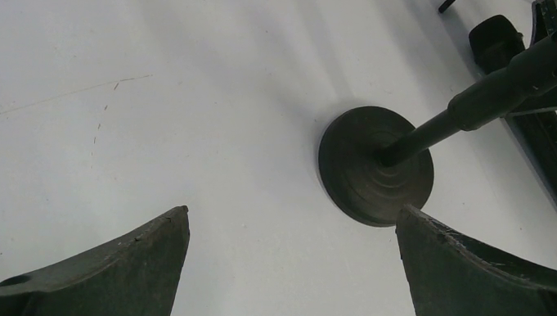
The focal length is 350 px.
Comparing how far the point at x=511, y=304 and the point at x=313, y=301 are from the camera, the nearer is the point at x=511, y=304.
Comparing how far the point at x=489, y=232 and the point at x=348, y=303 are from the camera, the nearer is the point at x=348, y=303.
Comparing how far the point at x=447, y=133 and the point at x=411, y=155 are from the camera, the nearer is the point at x=447, y=133.
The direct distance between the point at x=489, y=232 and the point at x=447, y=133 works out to 0.160 m.
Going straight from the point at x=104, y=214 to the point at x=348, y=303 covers 0.191 m.
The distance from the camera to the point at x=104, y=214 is 0.245 m.
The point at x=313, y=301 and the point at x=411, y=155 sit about 0.137 m from each other.
